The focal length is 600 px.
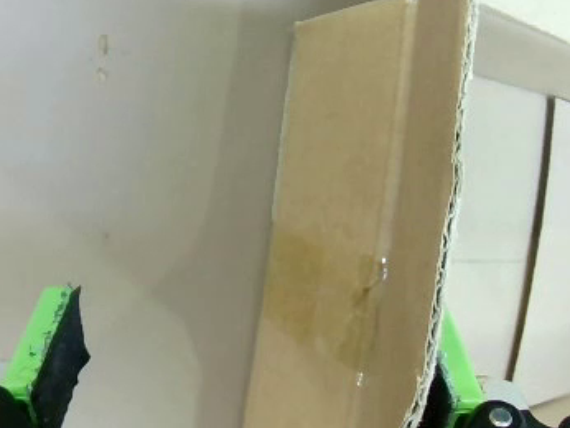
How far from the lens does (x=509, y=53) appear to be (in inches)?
12.13

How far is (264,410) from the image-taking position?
313mm

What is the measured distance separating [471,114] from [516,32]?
0.117 metres

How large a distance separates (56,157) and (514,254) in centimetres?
31.8

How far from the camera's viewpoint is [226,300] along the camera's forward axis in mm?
315

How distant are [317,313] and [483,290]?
179mm

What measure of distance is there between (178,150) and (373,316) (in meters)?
0.127

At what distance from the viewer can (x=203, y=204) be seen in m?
0.302

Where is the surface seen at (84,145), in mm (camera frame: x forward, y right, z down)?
(269, -94, -32)

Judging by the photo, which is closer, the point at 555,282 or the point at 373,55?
the point at 373,55

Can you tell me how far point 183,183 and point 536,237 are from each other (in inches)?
10.84

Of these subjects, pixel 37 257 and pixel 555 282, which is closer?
pixel 37 257

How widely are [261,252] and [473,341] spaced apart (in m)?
0.184

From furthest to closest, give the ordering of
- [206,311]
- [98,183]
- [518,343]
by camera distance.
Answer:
[518,343] → [206,311] → [98,183]

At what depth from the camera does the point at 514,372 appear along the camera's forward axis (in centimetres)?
43.3

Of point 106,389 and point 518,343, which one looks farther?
point 518,343

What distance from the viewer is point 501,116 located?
0.392m

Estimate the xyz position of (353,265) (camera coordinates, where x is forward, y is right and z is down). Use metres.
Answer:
(0.253, 0.029, 0.022)

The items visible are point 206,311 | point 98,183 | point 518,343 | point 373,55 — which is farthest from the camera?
point 518,343

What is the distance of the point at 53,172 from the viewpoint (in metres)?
0.263

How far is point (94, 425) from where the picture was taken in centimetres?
28.9

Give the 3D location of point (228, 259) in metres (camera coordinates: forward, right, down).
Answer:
(0.312, -0.029, 0.024)

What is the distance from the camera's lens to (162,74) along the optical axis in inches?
11.10
